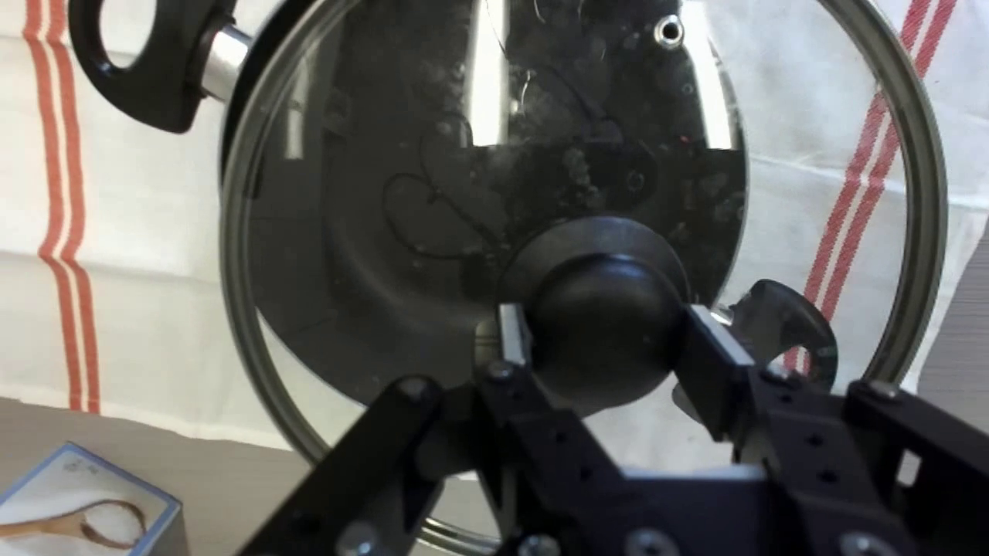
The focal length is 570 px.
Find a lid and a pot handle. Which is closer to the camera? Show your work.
Lid: at (454, 124), depth: about 19.6 cm
Pot handle: at (152, 89), depth: about 26.9 cm
Comparison: 19.6 < 26.9
Answer: lid
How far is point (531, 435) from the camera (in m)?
0.10
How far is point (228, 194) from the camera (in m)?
0.20
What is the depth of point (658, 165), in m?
0.20
